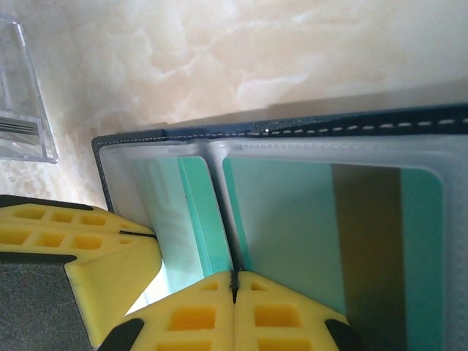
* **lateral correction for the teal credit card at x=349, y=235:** Right
